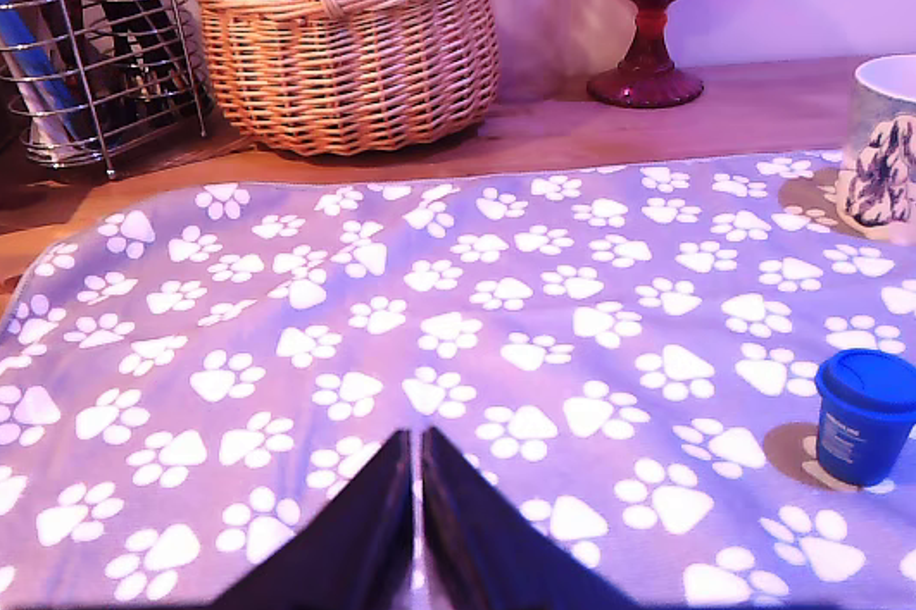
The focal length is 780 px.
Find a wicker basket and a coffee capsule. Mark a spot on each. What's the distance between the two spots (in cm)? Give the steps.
Wicker basket: pixel (352, 42), depth ≈ 51.5 cm
Coffee capsule: pixel (865, 412), depth ≈ 26.5 cm
Difference across the image ≈ 27.3 cm
Depth difference = 51.5 - 26.5 = 25.0 cm
Total distance = √(difference across the image² + depth difference²) = √(27.3² + 25.0²) = 37.0 cm
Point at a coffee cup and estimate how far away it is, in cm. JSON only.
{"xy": [896, 147], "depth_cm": 39.7}
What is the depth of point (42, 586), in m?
0.278
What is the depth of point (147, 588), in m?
0.275
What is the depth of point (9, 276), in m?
0.470
